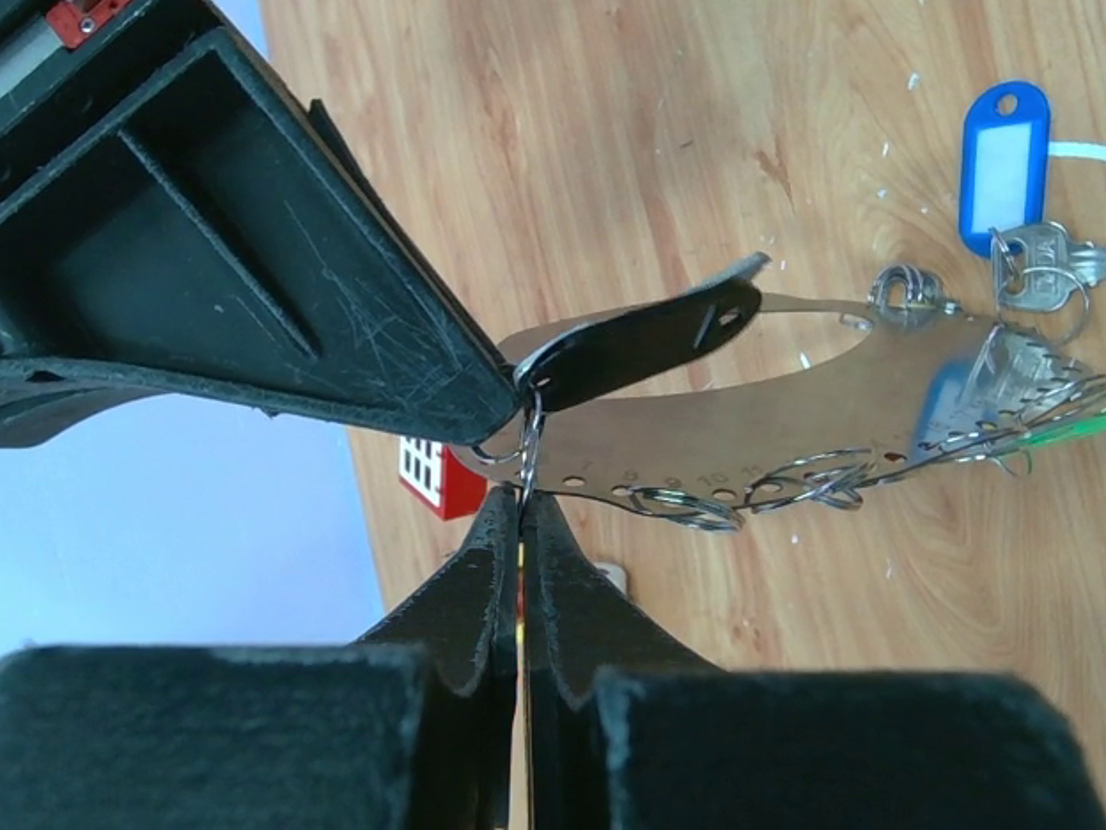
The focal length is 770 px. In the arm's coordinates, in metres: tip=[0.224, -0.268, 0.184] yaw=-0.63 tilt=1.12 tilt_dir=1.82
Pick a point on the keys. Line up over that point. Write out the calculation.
Keys: at (1069, 259)
Spot straight below the gripper: (984, 395)
Error right in the picture ≈ 0.017 m
Error up in the picture ≈ 0.043 m
Picture right, in the arm's axes = (cos(yaw), sin(yaw)) = (cos(-0.63), sin(-0.63)) = (0.808, -0.589)
Picture up, in the arm's axes = (-sin(yaw), cos(yaw)) = (0.589, 0.808)
Move = error right × picture right + error up × picture up = 0.017 × (0.808, -0.589) + 0.043 × (0.589, 0.808) = (0.039, 0.025) m
Target = tip + move = (0.224, -0.268) + (0.039, 0.025) = (0.263, -0.243) m
Distance to move = √(0.039² + 0.025²) = 0.046 m
Lined up before the move (within 0.02 m)? 0.046 ≥ 0.02, so no
